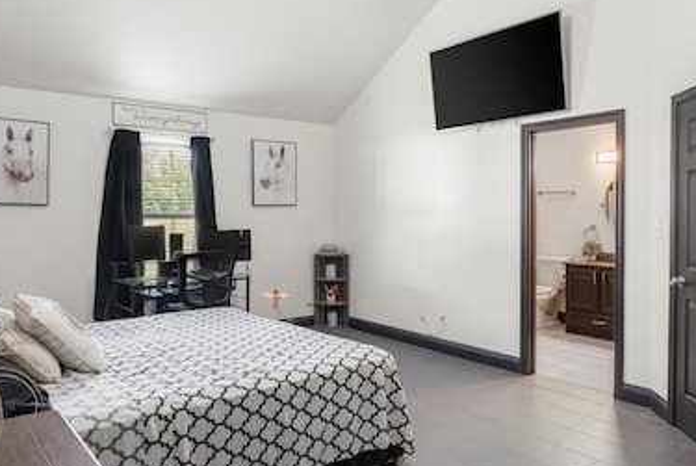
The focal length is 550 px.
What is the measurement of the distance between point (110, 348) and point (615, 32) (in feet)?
13.2

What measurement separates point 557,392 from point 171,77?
431 centimetres

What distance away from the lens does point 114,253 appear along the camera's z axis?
5.03 m

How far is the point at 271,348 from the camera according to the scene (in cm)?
300

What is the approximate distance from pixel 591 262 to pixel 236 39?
176 inches

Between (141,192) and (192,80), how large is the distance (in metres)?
1.19

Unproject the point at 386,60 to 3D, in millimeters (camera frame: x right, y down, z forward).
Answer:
(413, -1879, 5967)

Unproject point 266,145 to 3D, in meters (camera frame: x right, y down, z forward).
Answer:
(-0.93, -0.99, 6.20)

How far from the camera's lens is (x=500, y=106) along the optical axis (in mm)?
4729

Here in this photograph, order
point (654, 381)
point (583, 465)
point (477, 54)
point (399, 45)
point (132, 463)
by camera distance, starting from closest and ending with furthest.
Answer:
point (132, 463)
point (583, 465)
point (654, 381)
point (477, 54)
point (399, 45)

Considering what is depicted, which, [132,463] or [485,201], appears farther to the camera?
[485,201]

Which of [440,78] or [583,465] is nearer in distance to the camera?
[583,465]

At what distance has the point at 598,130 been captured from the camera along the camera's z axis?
6.83 metres

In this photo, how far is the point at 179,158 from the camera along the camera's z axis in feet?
18.7

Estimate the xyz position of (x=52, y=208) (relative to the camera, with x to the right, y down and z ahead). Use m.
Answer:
(-2.62, -0.22, 4.80)

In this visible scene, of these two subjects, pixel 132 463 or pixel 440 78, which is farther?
pixel 440 78

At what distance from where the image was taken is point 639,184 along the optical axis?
13.1 feet

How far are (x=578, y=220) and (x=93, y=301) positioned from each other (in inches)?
221

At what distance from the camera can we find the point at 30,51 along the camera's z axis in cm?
430

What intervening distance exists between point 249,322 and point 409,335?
2.54m

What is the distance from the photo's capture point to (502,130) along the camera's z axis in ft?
15.9

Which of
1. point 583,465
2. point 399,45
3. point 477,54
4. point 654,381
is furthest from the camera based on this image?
point 399,45

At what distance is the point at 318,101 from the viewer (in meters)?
6.26
